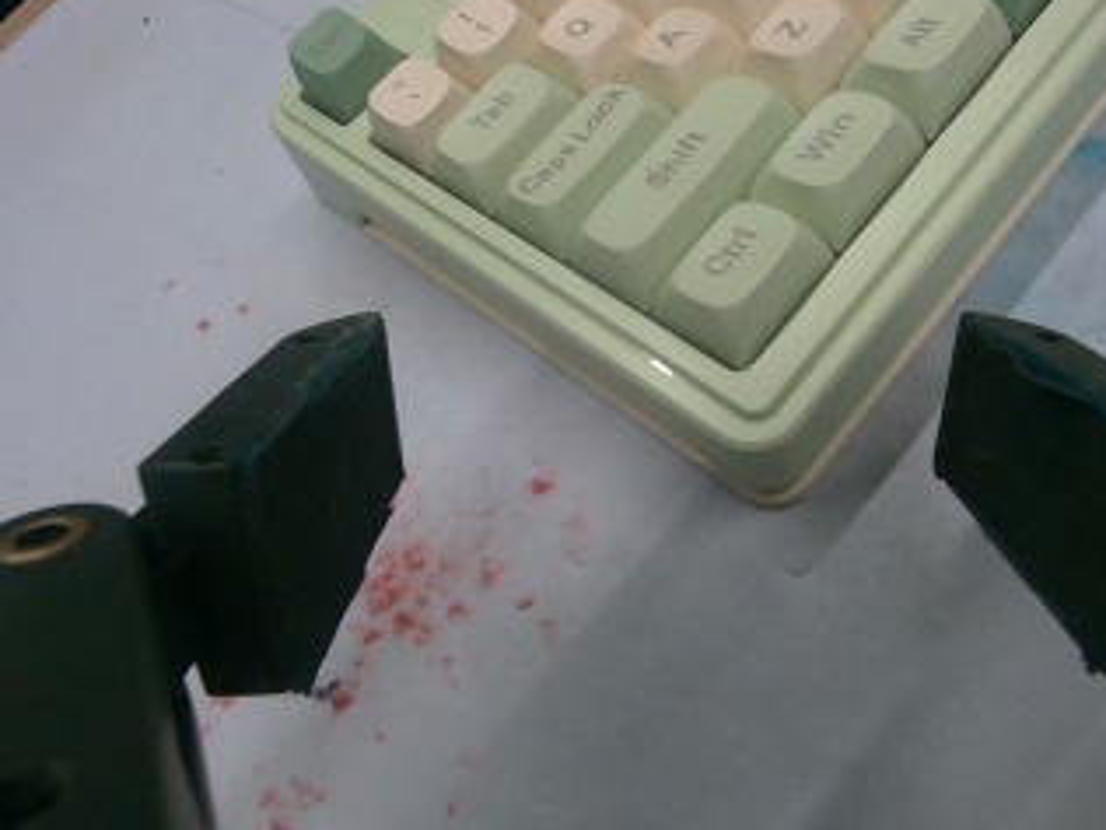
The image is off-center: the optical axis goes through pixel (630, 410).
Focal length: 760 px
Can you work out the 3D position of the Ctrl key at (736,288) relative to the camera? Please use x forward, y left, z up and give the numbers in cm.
(10.6, -1.5, 1.7)
